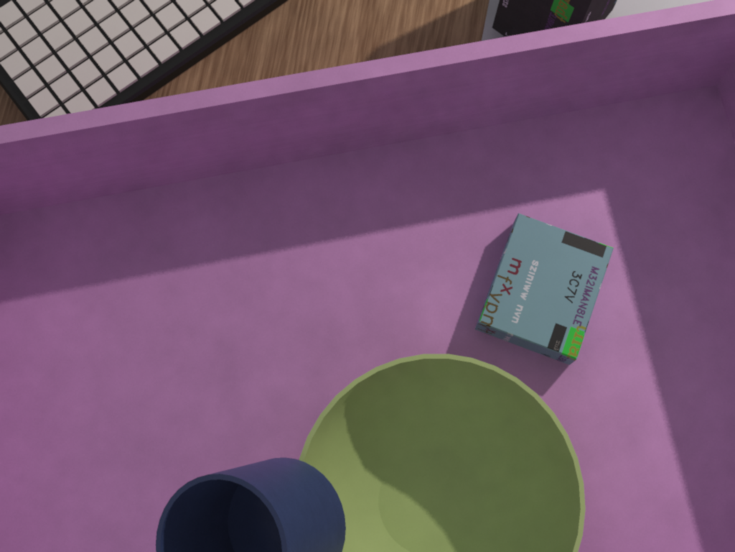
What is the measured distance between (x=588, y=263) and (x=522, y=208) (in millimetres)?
67

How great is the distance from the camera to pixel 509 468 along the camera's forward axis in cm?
66.6

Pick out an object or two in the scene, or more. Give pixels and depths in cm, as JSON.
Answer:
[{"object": "box", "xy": [545, 289], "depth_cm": 68.6}]

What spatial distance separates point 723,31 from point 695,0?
12.7cm

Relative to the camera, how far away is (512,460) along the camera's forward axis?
664 millimetres

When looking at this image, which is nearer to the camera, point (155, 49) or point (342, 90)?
point (342, 90)

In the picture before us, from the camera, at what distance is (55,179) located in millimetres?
678

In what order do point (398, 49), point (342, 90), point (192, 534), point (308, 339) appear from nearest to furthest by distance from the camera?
point (192, 534)
point (342, 90)
point (308, 339)
point (398, 49)

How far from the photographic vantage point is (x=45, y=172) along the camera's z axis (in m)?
0.66

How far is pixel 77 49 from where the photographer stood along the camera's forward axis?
2.427ft

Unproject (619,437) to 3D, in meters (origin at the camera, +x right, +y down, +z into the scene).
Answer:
(0.174, 0.111, 0.685)

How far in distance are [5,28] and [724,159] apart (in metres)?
0.55

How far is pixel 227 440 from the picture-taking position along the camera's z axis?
68.1 centimetres

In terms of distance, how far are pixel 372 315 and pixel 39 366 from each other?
0.774 ft

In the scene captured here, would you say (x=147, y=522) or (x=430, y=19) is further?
(x=430, y=19)

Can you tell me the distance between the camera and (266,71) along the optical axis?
2.480 feet

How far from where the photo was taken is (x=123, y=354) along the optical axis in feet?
2.28

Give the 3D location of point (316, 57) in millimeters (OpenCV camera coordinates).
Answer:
(-39, -168, 759)
